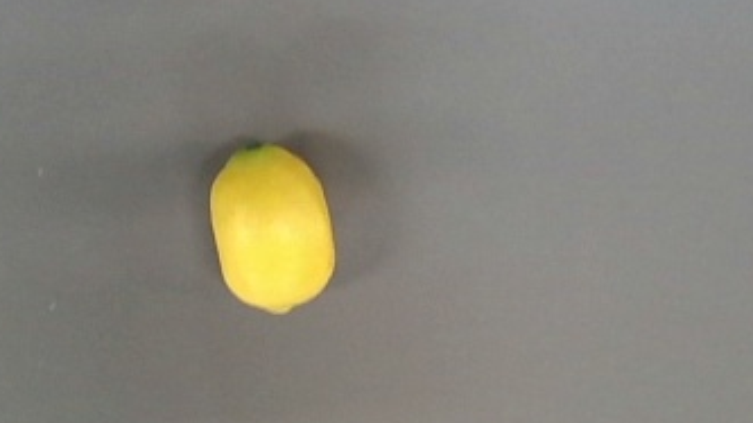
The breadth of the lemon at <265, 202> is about 5.8 cm.
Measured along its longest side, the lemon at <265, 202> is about 8.9 cm.
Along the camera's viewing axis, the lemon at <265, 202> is 43.4 cm out.
